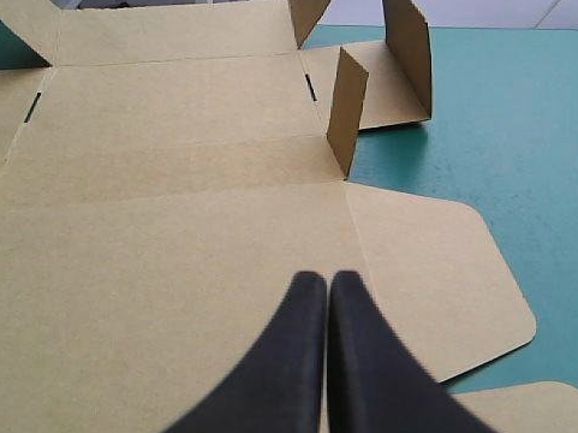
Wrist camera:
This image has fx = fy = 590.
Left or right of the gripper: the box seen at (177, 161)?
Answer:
Left
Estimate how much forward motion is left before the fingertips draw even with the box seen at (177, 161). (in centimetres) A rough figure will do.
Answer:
38 cm
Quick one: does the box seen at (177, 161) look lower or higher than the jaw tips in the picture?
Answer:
Higher
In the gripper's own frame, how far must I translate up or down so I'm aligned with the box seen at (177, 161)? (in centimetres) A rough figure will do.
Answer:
Down by 11 cm
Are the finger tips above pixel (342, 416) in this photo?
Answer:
Yes
